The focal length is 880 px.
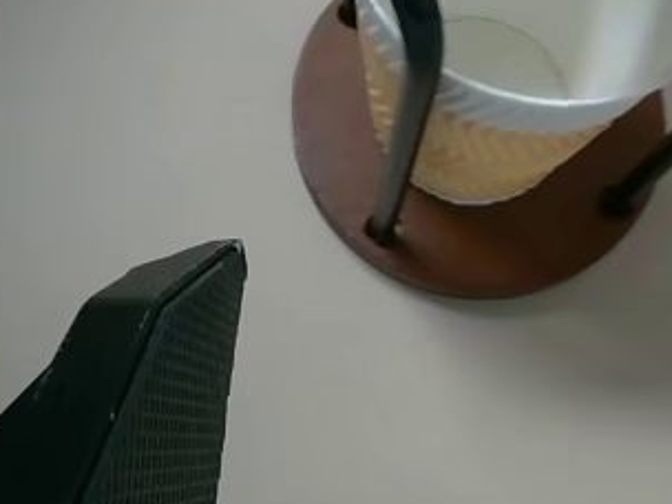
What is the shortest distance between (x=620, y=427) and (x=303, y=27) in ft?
0.483

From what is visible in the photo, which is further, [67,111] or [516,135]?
[67,111]

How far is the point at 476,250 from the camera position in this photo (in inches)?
9.37

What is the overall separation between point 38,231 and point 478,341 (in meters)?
0.125

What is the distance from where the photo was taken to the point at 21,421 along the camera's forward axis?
0.069 metres

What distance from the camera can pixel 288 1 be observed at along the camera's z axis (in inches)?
10.38

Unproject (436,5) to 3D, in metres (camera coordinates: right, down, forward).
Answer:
(0.016, -0.038, 0.132)

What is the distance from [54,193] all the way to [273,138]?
6.2 centimetres

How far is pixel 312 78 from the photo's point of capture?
251 mm

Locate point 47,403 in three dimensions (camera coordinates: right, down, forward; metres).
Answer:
(-0.022, 0.011, 0.070)

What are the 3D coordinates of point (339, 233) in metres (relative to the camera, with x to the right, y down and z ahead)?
(0.001, -0.005, 0.243)

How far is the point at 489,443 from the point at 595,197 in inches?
2.91

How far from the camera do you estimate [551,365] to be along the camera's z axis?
24.0 centimetres

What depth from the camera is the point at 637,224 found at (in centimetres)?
24.8

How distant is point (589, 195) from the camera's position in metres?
0.243

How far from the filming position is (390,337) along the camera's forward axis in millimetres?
241

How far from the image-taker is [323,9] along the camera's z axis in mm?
257

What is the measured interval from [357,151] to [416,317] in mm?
49

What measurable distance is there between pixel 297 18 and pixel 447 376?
115 millimetres

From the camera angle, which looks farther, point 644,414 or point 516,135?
point 644,414

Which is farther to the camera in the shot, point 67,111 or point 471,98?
point 67,111
